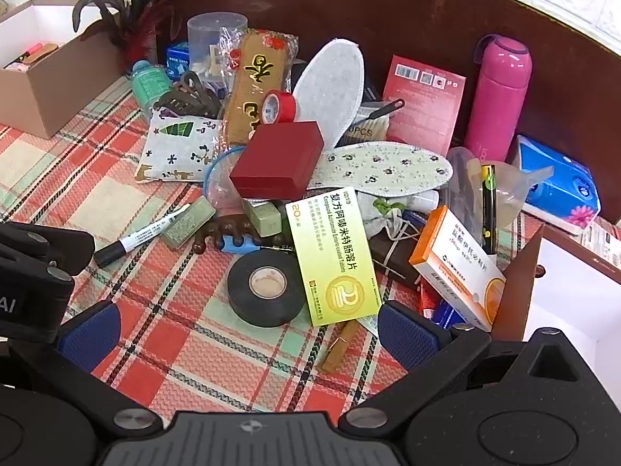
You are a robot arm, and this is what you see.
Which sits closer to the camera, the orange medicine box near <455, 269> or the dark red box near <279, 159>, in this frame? the orange medicine box
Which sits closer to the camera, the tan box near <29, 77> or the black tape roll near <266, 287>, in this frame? the black tape roll
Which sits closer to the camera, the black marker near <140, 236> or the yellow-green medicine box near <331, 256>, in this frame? the yellow-green medicine box
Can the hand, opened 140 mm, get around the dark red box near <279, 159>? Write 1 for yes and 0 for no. 1
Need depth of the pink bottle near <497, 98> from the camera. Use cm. approx. 38.7 cm
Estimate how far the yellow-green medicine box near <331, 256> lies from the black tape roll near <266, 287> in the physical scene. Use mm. approx. 73 mm
